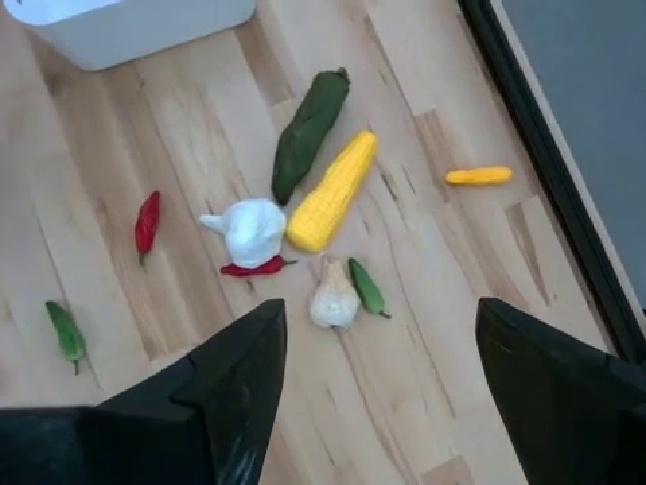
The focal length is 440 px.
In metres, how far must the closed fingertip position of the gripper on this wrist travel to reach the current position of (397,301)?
0.297

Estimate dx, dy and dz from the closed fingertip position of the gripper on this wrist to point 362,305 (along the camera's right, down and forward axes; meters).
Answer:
(0.021, 0.037, 0.286)

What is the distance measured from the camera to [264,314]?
9.5cm

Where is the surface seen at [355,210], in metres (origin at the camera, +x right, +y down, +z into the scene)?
(0.031, -0.030, 0.408)

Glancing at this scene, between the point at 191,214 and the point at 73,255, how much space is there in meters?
0.104

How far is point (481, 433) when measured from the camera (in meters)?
0.388

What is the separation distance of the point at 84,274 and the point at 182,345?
104 millimetres

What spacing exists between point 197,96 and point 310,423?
313mm

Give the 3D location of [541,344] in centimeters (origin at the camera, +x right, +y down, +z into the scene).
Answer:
(3.9, 1.8, 7.6)

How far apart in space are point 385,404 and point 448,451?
7.2 cm

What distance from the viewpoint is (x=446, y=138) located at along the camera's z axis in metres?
0.426

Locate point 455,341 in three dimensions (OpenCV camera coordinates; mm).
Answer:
(123, 92, 398)

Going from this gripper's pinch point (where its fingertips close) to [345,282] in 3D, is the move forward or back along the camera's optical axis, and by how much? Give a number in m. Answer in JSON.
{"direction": "forward", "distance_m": 0.264}

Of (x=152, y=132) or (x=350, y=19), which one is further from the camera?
(x=350, y=19)

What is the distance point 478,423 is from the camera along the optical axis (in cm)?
38.9

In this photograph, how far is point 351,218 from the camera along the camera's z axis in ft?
1.334

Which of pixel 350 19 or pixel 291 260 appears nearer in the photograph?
pixel 291 260

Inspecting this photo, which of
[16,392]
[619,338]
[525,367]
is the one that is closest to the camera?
[525,367]

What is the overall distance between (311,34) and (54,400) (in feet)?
1.311

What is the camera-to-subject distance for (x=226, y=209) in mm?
398

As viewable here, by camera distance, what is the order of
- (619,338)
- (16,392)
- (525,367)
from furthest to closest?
1. (619,338)
2. (16,392)
3. (525,367)

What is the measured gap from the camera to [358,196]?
1.346 feet

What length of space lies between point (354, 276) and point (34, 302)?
27.2 cm

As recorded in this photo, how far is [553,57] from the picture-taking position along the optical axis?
4.601ft

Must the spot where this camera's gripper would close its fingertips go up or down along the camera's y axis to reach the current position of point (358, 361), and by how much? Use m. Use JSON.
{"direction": "down", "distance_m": 0.087}

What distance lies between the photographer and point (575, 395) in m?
0.066

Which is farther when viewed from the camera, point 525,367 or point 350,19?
point 350,19
